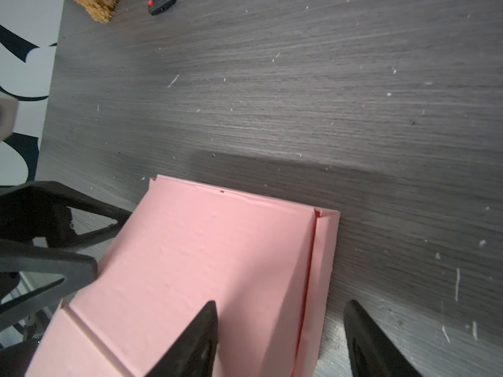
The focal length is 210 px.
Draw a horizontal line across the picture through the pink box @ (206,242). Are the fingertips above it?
no
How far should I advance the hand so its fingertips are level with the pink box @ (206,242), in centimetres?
approximately 3.8 centimetres
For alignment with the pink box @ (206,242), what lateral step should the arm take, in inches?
1.7 inches left
